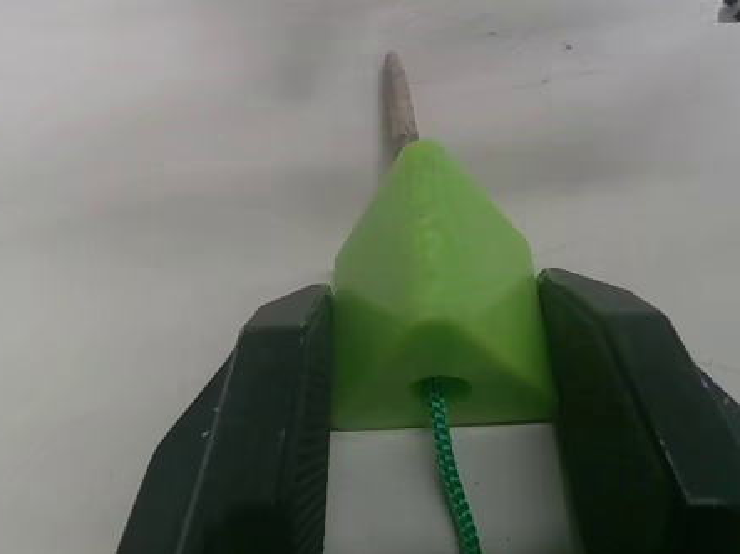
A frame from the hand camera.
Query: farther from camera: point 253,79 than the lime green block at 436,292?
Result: Yes
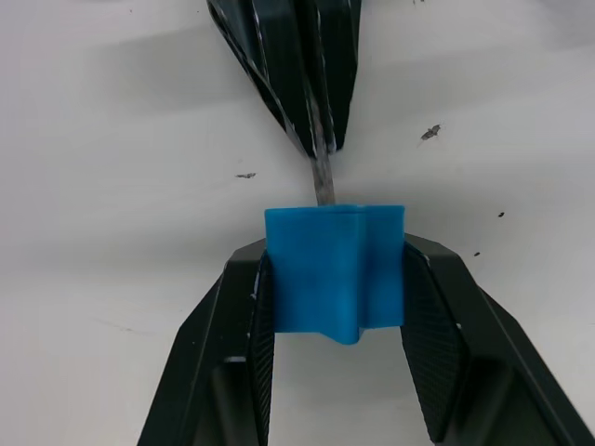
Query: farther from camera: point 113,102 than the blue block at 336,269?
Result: Yes
